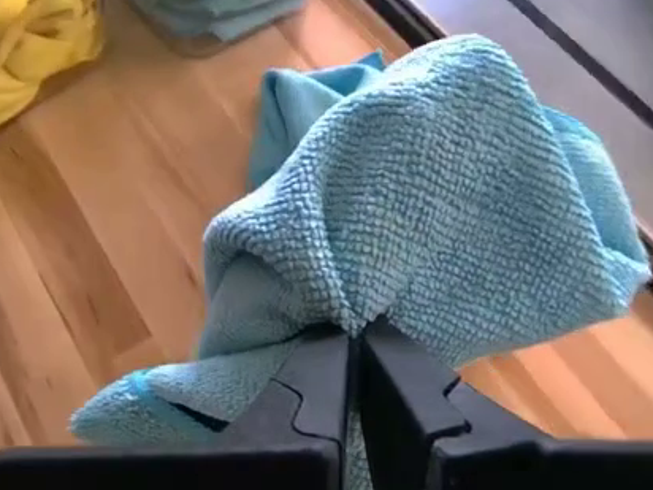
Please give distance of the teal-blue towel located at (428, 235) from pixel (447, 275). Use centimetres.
1.0 cm

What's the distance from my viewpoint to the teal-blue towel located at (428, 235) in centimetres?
10.9 cm

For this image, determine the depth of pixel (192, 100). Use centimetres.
41.8 cm

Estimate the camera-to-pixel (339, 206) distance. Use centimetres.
10.6 cm

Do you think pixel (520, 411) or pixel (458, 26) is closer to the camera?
pixel (520, 411)

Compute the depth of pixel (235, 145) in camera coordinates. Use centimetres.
40.3 cm

